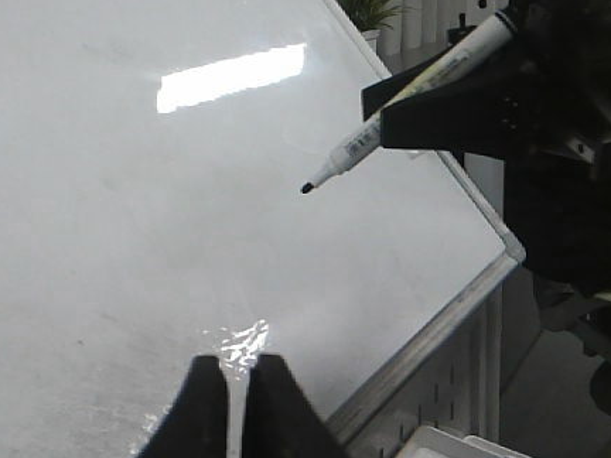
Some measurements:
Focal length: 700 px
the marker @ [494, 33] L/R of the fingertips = right
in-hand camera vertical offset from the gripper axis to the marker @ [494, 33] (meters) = up 0.03
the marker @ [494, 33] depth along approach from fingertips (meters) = 0.26
